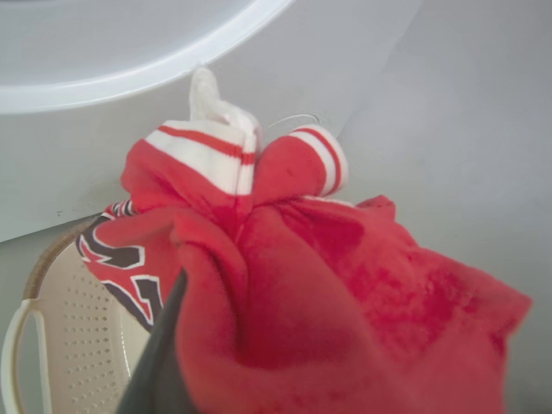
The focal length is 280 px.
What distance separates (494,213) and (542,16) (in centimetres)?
72.2

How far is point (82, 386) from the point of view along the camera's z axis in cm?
26.1

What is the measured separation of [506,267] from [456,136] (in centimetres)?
25.3

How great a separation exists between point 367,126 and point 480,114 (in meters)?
0.26

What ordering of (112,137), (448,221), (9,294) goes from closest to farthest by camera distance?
(112,137)
(9,294)
(448,221)

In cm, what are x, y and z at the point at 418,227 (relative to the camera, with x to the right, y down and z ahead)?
(23.1, 3.4, 49.0)

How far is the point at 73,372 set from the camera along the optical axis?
0.840ft

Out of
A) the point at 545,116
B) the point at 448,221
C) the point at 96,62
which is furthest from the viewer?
the point at 545,116

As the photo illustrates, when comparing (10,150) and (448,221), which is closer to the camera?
(10,150)

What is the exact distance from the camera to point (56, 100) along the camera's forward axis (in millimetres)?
202

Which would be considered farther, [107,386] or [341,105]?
[341,105]

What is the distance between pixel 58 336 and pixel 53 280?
5.5 centimetres

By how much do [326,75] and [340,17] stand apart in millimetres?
69

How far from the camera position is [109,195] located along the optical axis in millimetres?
349

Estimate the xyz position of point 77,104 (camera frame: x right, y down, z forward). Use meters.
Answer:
(-0.162, -0.084, 0.209)

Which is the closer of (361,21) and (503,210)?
(361,21)

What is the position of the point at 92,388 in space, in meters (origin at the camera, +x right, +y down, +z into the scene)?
(-0.192, 0.193, 0.275)

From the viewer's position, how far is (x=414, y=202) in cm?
51.0

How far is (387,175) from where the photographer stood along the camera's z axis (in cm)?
52.2

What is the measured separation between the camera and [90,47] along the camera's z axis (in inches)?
7.56

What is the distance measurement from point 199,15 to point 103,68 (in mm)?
88

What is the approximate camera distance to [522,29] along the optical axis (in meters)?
0.78

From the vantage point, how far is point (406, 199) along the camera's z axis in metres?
0.51
